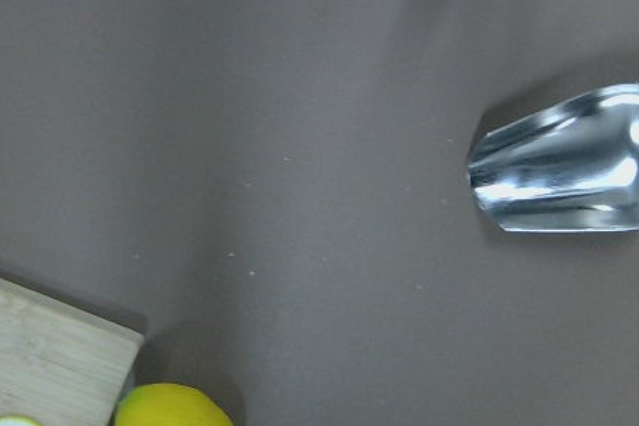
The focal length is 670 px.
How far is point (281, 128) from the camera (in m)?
0.464
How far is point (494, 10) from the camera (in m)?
0.468
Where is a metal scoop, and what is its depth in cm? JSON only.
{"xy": [610, 160], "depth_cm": 45.5}
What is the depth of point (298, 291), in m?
0.471
